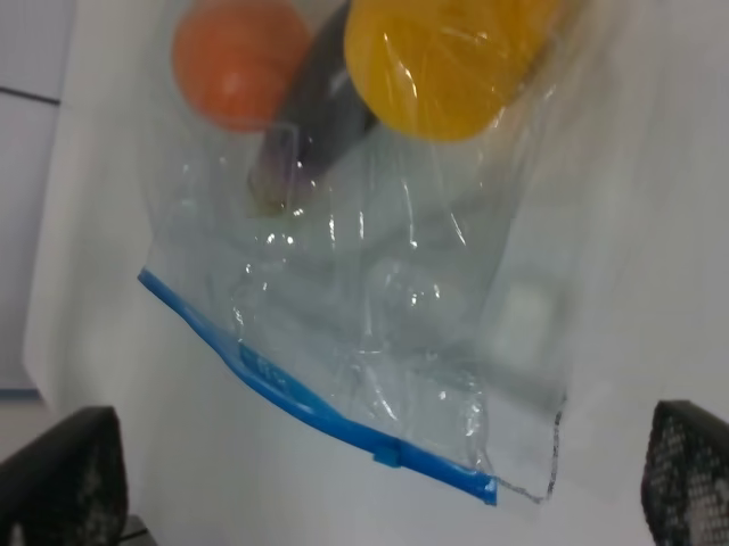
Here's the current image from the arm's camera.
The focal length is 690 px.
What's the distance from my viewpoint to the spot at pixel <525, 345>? Somewhere near 26.2 cm.
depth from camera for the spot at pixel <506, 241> Close to 27.4 cm.
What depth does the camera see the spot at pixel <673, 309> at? It's about 21.8 cm away.
